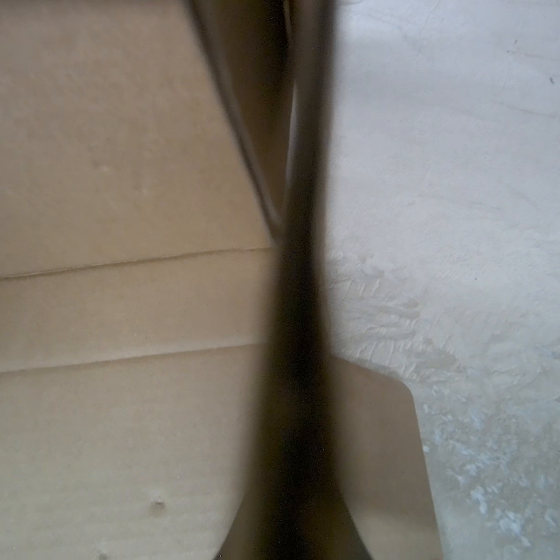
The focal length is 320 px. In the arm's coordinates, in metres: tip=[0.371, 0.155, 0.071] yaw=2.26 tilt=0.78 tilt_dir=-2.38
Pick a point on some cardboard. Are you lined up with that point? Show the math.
Cardboard: at (65, 205)
Spot straight below the gripper: (297, 429)
Gap right in the image: about -0.094 m
Gap up in the image: about 0.086 m
Image right, in the arm's axes = (cos(yaw), sin(yaw)) = (cos(2.26), sin(2.26)) = (-0.636, 0.772)
Image up, in the arm's axes = (-sin(yaw), cos(yaw)) = (-0.772, -0.636)
Move = gap right * image right + gap up * image up = -0.094 * (-0.636, 0.772) + 0.086 * (-0.772, -0.636) = (-0.007, -0.127) m
Target = tip + move = (0.371, 0.155) + (-0.007, -0.127) = (0.364, 0.028) m
Distance to move = sqrt((-0.007)^2 + (-0.127)^2) = 0.127 m
Lined up (within 0.02 m)? 0.127 >= 0.02, so no
